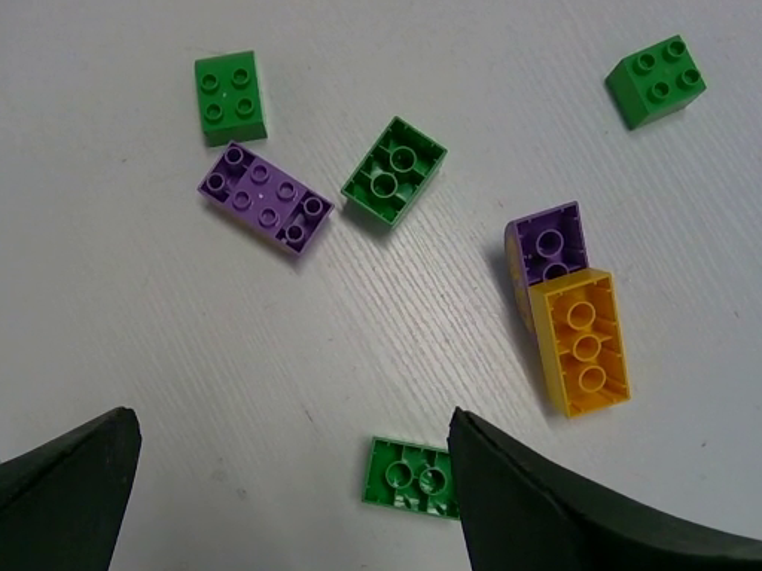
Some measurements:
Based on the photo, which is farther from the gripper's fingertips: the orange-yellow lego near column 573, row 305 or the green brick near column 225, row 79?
The green brick.
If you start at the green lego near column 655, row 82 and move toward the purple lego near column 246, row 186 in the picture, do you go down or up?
Down.
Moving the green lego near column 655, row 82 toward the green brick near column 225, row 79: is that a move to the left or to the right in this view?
Left.
